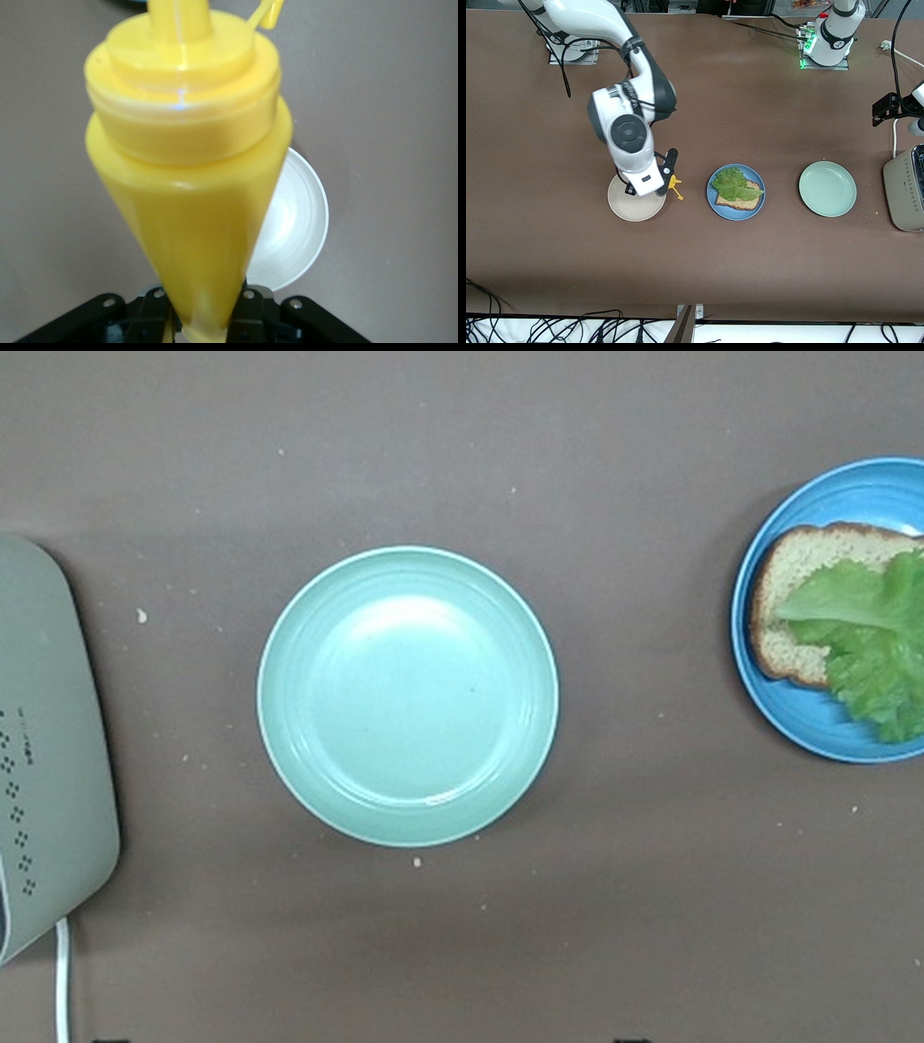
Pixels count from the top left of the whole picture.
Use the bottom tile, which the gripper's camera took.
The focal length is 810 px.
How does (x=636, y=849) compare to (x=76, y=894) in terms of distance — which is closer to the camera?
(x=76, y=894)

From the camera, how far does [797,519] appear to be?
0.56 metres

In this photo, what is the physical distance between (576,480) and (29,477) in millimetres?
363

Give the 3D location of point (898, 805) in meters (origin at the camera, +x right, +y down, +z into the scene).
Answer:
(0.311, 0.078, 0.585)

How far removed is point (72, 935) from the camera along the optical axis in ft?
1.84

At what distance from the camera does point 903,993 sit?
59.7 centimetres

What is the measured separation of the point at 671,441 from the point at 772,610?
0.13 metres

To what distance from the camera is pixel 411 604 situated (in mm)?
544

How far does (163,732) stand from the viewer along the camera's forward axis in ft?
1.81

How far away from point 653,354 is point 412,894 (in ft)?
1.31

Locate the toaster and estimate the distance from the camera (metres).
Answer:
(25, 764), 0.423 metres

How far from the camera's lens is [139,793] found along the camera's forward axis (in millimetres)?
554

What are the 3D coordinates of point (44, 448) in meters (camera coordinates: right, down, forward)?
(-0.276, -0.164, 0.532)

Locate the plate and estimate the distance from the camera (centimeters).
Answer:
(841, 715), 56.4 centimeters

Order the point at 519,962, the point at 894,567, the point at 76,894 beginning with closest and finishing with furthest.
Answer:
the point at 76,894 < the point at 894,567 < the point at 519,962

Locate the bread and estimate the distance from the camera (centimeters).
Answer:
(775, 581), 54.2 centimeters

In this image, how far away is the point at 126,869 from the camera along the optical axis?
1.830ft

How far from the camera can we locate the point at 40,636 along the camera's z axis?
1.538 ft

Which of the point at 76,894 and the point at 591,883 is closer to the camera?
the point at 76,894

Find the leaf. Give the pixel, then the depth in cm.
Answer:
(906, 628), 52.7 cm

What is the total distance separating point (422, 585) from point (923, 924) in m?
0.44
